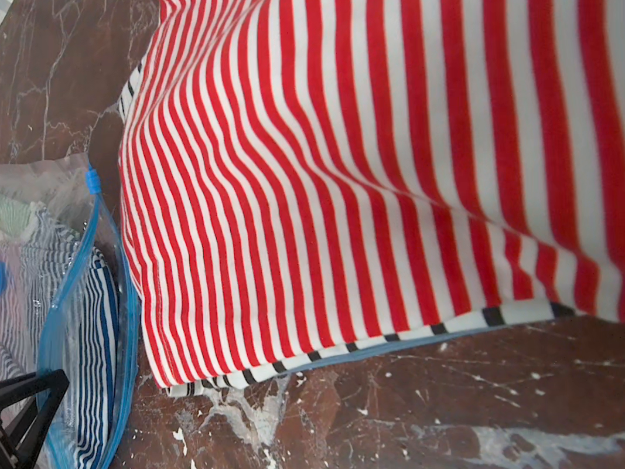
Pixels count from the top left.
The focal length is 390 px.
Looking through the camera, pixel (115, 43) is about 0.308 meters away.
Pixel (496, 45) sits 0.127 meters from the camera.
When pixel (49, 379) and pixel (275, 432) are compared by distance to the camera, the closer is pixel (275, 432).
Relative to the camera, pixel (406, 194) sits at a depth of 0.147 meters.
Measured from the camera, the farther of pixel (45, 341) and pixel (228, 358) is pixel (45, 341).
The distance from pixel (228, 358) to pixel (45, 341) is 0.252 meters.
